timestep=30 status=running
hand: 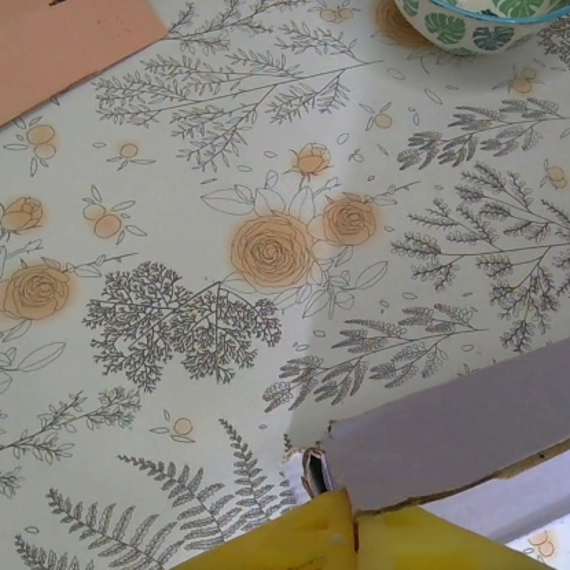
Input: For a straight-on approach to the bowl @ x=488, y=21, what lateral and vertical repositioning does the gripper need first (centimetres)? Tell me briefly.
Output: Shift it 6.3 cm to the right and 9.2 cm up.
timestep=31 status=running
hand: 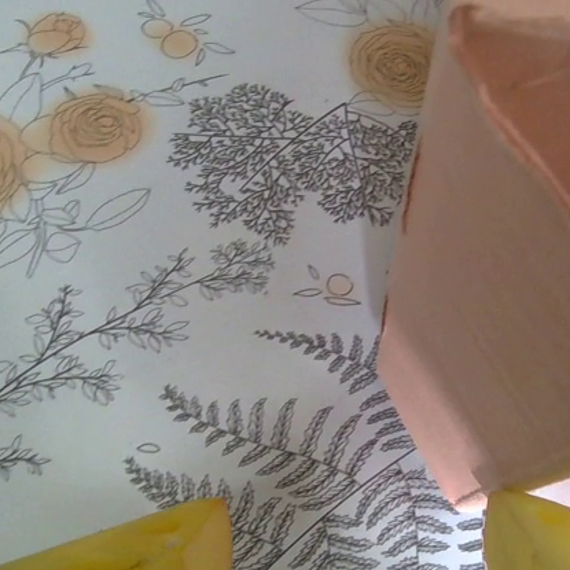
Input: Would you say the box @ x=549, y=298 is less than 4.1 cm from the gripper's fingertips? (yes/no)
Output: No.
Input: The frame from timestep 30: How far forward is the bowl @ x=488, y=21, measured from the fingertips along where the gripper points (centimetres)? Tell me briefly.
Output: About 21.7 cm along the axis.
